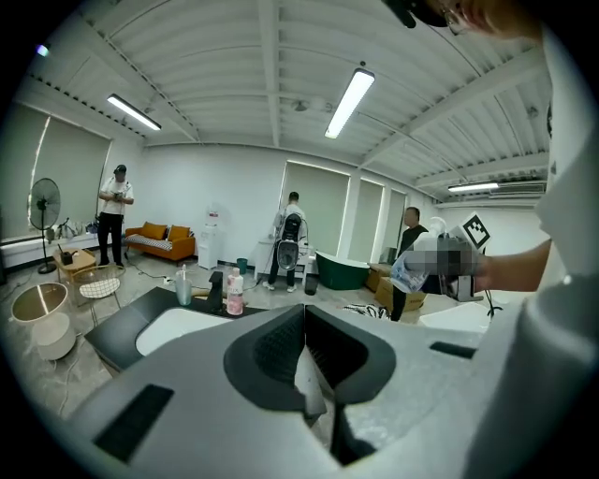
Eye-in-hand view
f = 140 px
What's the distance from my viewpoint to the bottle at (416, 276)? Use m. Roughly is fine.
0.2 m
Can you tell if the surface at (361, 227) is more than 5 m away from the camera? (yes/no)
no
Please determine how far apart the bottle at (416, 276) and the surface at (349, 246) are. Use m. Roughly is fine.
3.1 m
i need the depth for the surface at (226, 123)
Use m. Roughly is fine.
2.0 m
